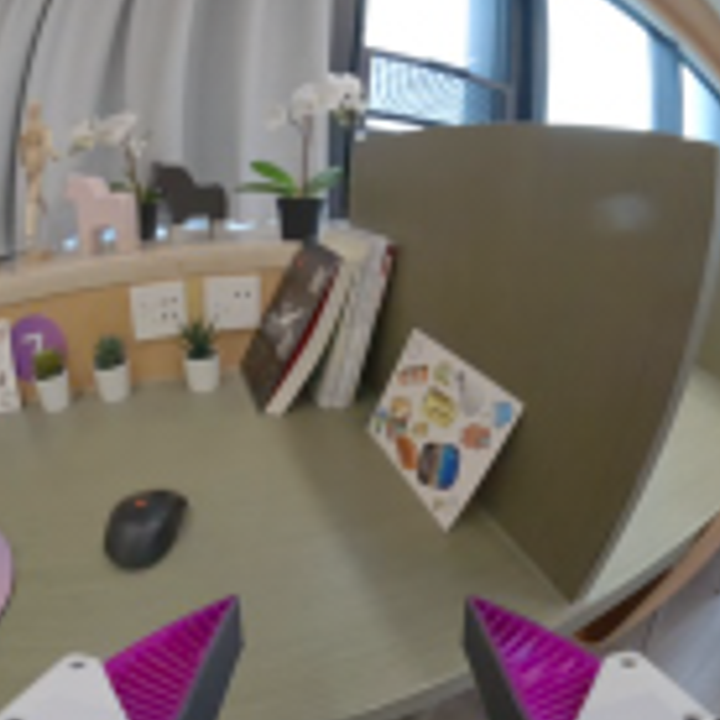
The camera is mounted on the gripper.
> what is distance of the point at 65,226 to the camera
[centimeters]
about 87.9 cm
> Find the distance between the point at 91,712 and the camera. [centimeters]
about 6.2 cm
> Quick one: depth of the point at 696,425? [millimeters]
about 710 mm
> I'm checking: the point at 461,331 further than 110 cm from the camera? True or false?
false
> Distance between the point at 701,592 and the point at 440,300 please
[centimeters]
about 154.0 cm
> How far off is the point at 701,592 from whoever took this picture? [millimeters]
about 1111 mm
